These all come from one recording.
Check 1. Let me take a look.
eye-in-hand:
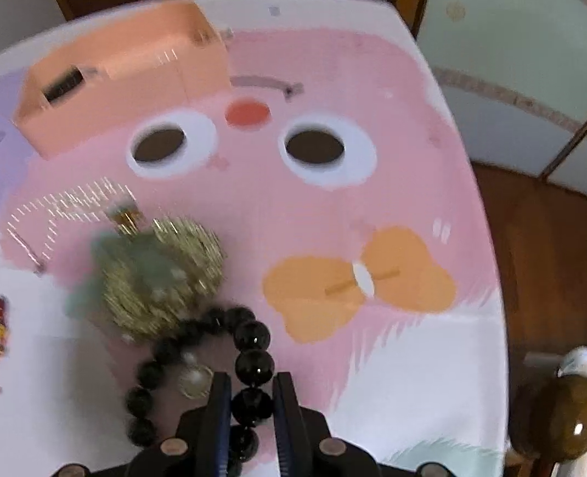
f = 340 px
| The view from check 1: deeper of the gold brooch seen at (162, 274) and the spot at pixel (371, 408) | gold brooch seen at (162, 274) |
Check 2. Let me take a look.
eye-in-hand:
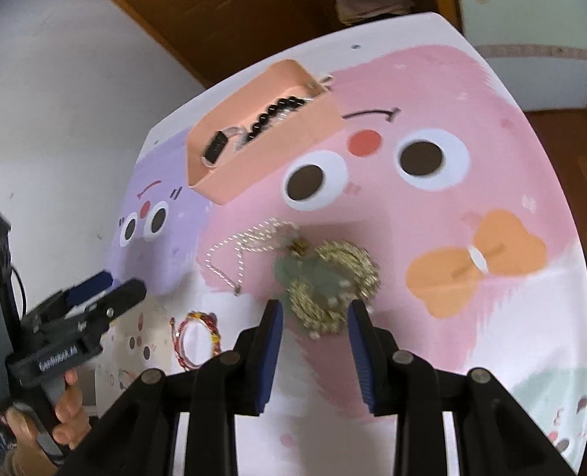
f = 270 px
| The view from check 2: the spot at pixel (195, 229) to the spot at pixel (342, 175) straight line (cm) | 19 |
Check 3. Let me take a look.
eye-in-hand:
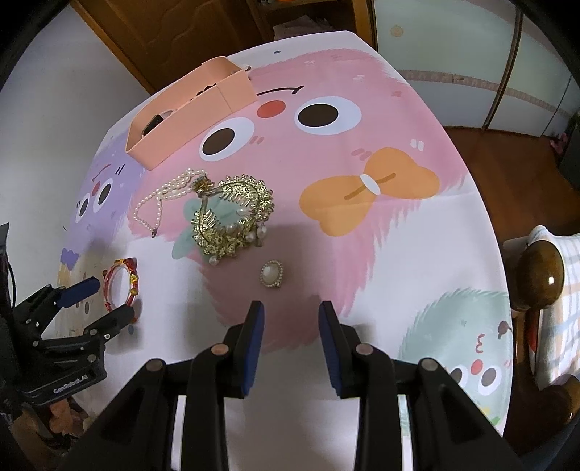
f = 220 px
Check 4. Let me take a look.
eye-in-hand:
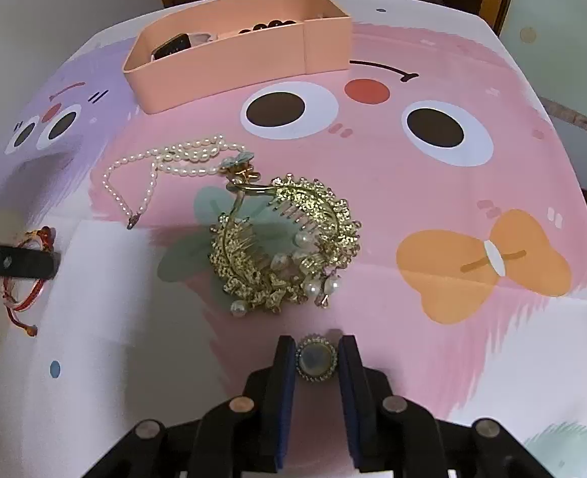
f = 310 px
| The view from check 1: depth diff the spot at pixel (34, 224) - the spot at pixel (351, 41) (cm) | -11 |
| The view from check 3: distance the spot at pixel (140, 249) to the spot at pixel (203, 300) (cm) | 11 |
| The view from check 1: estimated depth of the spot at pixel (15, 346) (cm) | 15 |
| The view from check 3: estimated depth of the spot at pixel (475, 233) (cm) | 12 |
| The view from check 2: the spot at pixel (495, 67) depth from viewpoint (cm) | 57 |
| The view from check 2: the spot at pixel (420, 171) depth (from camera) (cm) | 20 |
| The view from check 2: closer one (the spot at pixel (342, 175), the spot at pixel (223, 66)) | spot at pixel (342, 175) |
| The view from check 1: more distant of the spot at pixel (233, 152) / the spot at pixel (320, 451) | spot at pixel (233, 152) |
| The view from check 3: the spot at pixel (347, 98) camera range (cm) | 19 |
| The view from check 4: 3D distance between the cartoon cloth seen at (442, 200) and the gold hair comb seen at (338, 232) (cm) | 6 |
